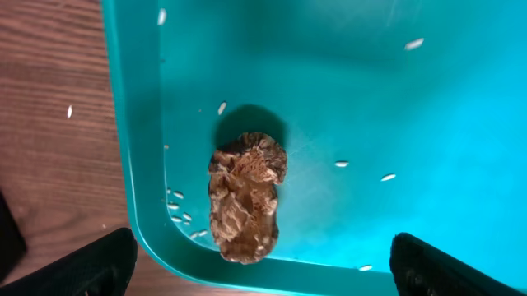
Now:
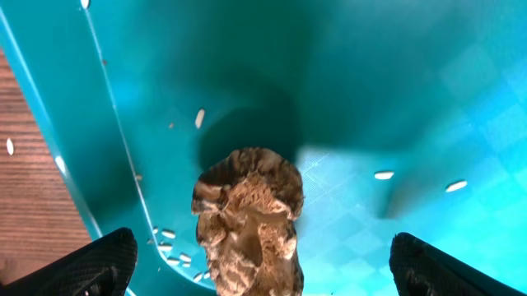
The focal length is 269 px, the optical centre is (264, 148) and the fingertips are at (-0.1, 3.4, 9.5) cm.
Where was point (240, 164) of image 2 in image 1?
[248, 140]
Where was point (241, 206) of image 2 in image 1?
[242, 173]
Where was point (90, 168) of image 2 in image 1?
[139, 136]
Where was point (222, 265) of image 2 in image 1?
[224, 213]
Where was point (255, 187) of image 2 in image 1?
[254, 159]
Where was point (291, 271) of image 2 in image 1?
[271, 224]
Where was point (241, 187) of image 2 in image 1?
[245, 158]
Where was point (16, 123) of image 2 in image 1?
[80, 95]
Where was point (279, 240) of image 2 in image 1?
[266, 200]
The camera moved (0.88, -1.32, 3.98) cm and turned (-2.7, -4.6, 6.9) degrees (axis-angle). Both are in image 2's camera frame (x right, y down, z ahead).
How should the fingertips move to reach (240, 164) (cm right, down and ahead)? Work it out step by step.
Same point in image 1: (248, 140)
Lens distortion: small
Without the rotation = (248, 140) rotated by (2.7, 4.6, -6.9) degrees = (268, 128)
Parallax in y = 128 - 164 = -36 px
Pixels from centre = 128 - 148 = -20 px
Depth = (focal length * move down - pixels from centre * move ahead) / parallax = (269 * (-1.32) - (-20) * 3.98) / (-36) = (-355.08 - (-79.6)) / (-36) = -275.48 / (-36) = 7.7 cm
Right of the camera = (x - centre x) * depth / focal length = (240 - 264) * 7.7 / 269 = -0.7 cm
Down from the camera = (y - centre y) * depth / focal length = (164 - 148) * 7.7 / 269 = 0.5 cm
From the fingertips = (right, down, depth) - fingertips = (-0.7, 0.5, 7.7) - (-0.1, 3.4, 9.5) = (-0.6, -2.9, -1.8) cm
Between the fingers? no
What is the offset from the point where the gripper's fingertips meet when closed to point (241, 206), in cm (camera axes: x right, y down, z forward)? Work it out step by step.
Same point in image 1: (242, 173)
Lens distortion: small
Without the rotation = (242, 173) rotated by (2.7, 4.6, -6.9) degrees = (266, 161)
Parallax in y = 161 - 206 = -45 px
Pixels from centre = 161 - 148 = 13 px
Depth = (focal length * move down - pixels from centre * move ahead) / parallax = (269 * (-1.32) - 13 * 3.98) / (-45) = (-355.08 - 51.74) / (-45) = -406.82 / (-45) = 9.0 cm
Right of the camera = (x - centre x) * depth / focal length = (241 - 264) * 9.0 / 269 = -0.8 cm
Down from the camera = (y - centre y) * depth / focal length = (206 - 148) * 9.0 / 269 = 1.9 cm
From the fingertips = (right, down, depth) - fingertips = (-0.8, 1.9, 9.0) - (-0.1, 3.4, 9.5) = (-0.7, -1.5, -0.5) cm
Between the fingers? maybe
